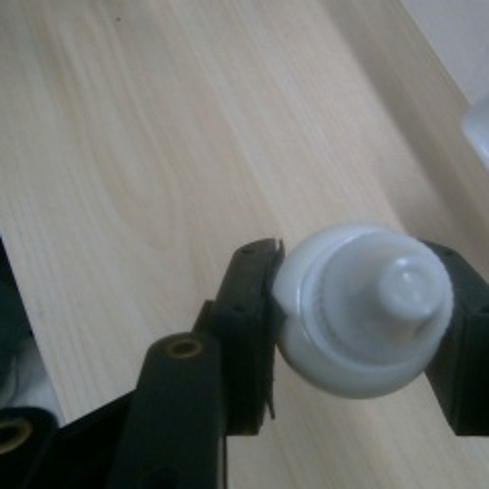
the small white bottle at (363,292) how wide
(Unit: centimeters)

3.2 centimeters

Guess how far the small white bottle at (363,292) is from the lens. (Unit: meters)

0.071 meters

